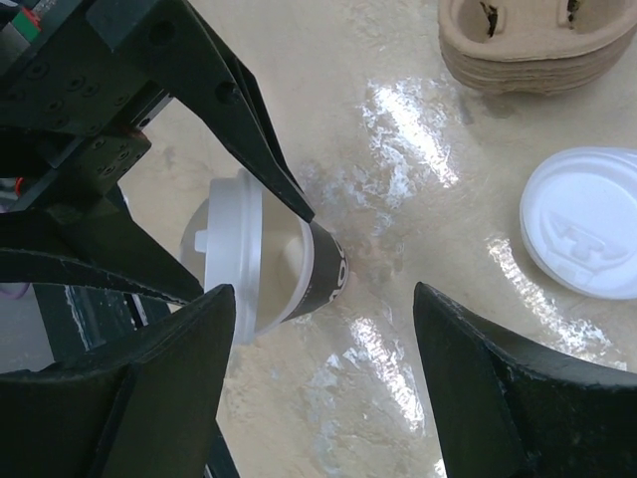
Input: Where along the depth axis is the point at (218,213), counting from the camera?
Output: approximately 157 mm
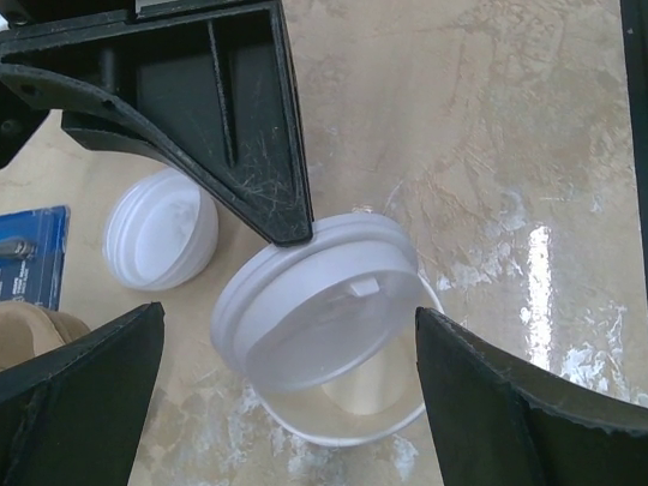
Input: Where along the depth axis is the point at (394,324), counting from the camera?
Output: approximately 192 mm
